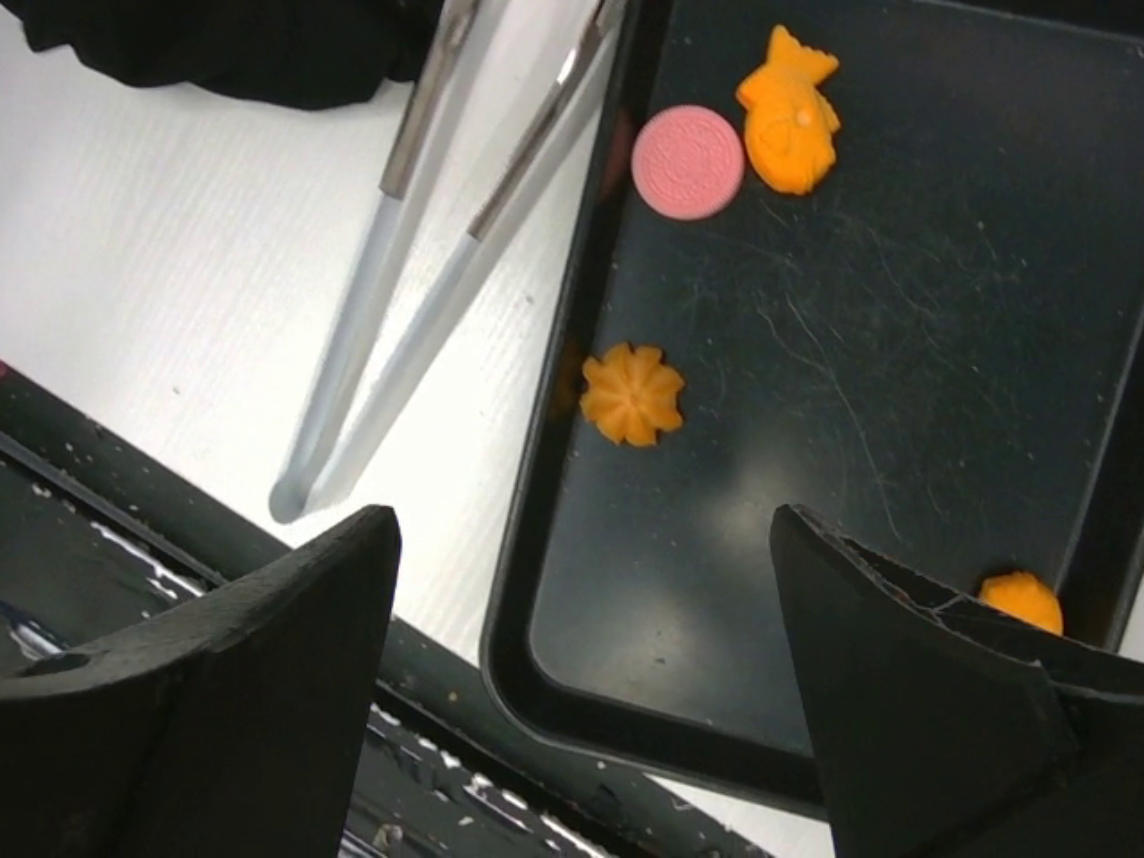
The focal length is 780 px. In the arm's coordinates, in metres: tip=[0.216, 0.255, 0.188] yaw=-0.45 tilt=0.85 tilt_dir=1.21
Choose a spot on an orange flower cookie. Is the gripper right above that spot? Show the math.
Orange flower cookie: pixel (631, 394)
Where the gripper would land: (632, 453)
Error right in the picture ~ 0.000 m
Error up in the picture ~ 0.025 m
Picture right, in the arm's axes = (cos(yaw), sin(yaw)) = (cos(-0.45), sin(-0.45)) = (0.900, -0.435)
Picture up, in the arm's axes = (-sin(yaw), cos(yaw)) = (0.435, 0.900)
Move = error right * picture right + error up * picture up = 0.000 * (0.900, -0.435) + 0.025 * (0.435, 0.900) = (0.011, 0.023) m
New position = tip + move = (0.216, 0.255) + (0.011, 0.023) = (0.227, 0.278) m
Length of the move = sqrt(0.011**2 + 0.023**2) = 0.025 m
Lined up (within 0.02 m)? 0.025 >= 0.02, so no
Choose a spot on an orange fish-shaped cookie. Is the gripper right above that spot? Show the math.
Orange fish-shaped cookie: pixel (789, 111)
Where the gripper would land: (632, 453)
Error right in the picture ~ 0.061 m
Error up in the picture ~ 0.134 m
Picture right, in the arm's axes = (cos(yaw), sin(yaw)) = (cos(-0.45), sin(-0.45)) = (0.900, -0.435)
Picture up, in the arm's axes = (-sin(yaw), cos(yaw)) = (0.435, 0.900)
Move = error right * picture right + error up * picture up = 0.061 * (0.900, -0.435) + 0.134 * (0.435, 0.900) = (0.113, 0.094) m
New position = tip + move = (0.216, 0.255) + (0.113, 0.094) = (0.329, 0.349) m
Length of the move = sqrt(0.113**2 + 0.094**2) = 0.147 m
Lined up (within 0.02 m)? 0.147 >= 0.02, so no
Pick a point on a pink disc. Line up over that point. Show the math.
Pink disc: pixel (689, 161)
Where the gripper would land: (632, 453)
Error right in the picture ~ 0.024 m
Error up in the picture ~ 0.119 m
Picture right, in the arm's axes = (cos(yaw), sin(yaw)) = (cos(-0.45), sin(-0.45)) = (0.900, -0.435)
Picture up, in the arm's axes = (-sin(yaw), cos(yaw)) = (0.435, 0.900)
Move = error right * picture right + error up * picture up = 0.024 * (0.900, -0.435) + 0.119 * (0.435, 0.900) = (0.073, 0.097) m
New position = tip + move = (0.216, 0.255) + (0.073, 0.097) = (0.289, 0.352) m
Length of the move = sqrt(0.073**2 + 0.097**2) = 0.121 m
Lined up to begin with (within 0.02 m)? 0.121 >= 0.02, so no
